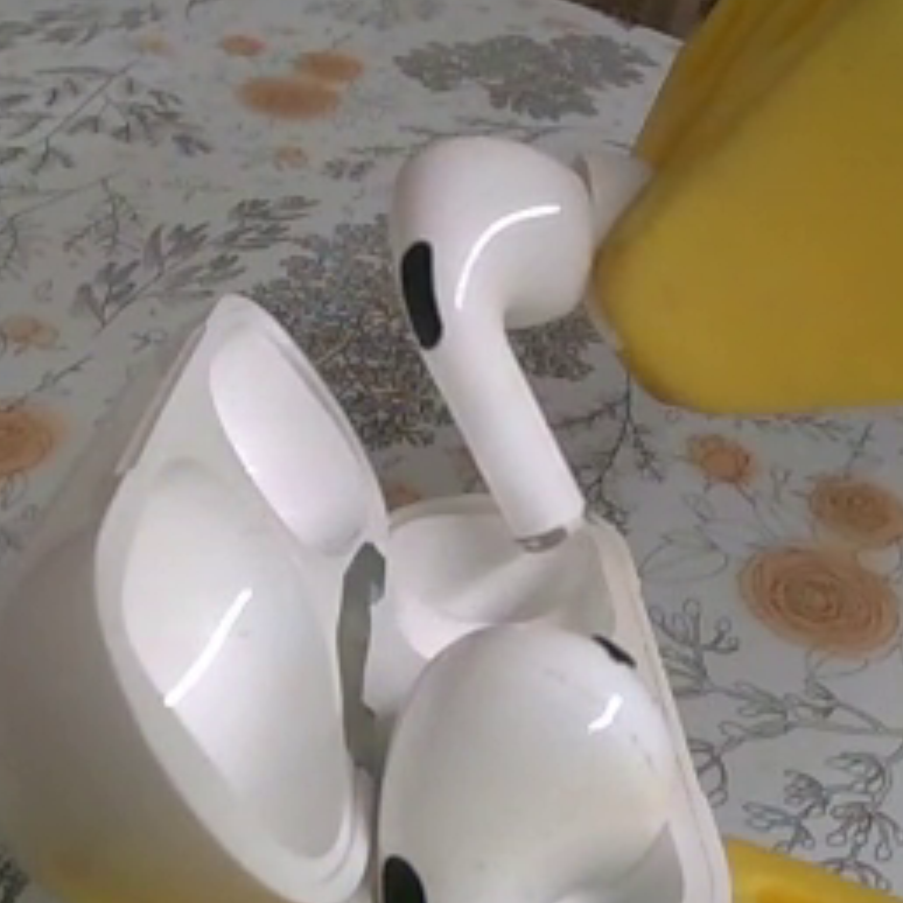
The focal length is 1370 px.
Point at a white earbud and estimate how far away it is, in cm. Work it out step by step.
Location: (526, 771)
Opposite edges: (379, 790), (666, 808)
Size in pixels = √((666 - 379)² + (808 - 790)²) = 288 px
True size ≈ 1.4 cm
Distance = focal length · true size / size in pixels = 1370 · 1.4 / 288 = 6.7 cm
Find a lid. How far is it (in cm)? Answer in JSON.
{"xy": [152, 684], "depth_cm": 5.7}
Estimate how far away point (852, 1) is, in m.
0.085
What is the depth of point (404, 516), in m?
0.106
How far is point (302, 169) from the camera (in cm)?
48.3
